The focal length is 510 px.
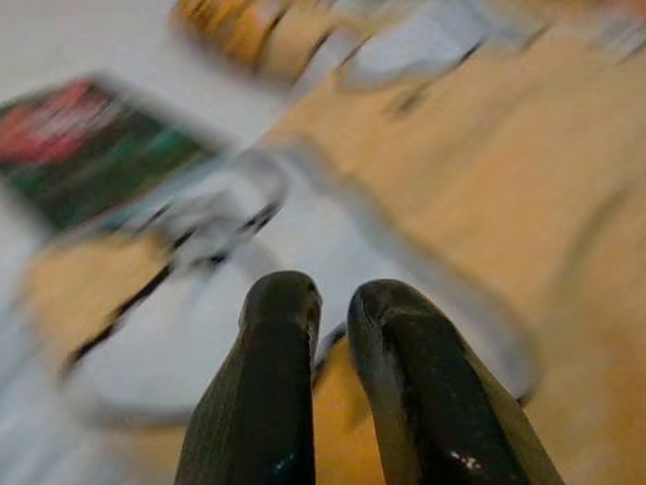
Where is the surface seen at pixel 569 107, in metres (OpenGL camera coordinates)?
(0.155, 0.085, -0.330)

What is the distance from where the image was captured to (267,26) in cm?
46.2

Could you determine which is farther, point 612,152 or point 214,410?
point 612,152

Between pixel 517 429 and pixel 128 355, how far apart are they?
8.87 inches

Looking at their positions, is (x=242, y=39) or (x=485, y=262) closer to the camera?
(x=485, y=262)

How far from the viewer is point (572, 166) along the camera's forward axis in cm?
29.3

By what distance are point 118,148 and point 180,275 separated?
15.2 cm

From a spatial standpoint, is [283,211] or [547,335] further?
[283,211]

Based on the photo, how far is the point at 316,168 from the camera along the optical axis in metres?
0.341

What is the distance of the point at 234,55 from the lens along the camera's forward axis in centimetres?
47.9

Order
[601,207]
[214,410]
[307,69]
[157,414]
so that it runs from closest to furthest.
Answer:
[214,410]
[157,414]
[601,207]
[307,69]

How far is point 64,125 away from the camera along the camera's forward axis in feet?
1.331

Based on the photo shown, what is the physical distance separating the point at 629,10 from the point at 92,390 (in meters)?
0.690

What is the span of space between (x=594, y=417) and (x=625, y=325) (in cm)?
4.8

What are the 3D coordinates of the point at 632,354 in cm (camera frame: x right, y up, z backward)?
(14.7, -5.3, -24.9)

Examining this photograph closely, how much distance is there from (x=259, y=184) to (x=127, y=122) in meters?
0.152

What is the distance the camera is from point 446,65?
1.248 feet

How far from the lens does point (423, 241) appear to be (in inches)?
11.28

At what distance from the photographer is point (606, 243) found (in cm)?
26.7

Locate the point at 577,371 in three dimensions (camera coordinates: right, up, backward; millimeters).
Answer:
(118, -60, -242)

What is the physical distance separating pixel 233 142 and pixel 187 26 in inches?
7.62

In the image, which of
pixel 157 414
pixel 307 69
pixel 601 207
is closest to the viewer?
pixel 157 414

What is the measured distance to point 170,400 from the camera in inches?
9.31
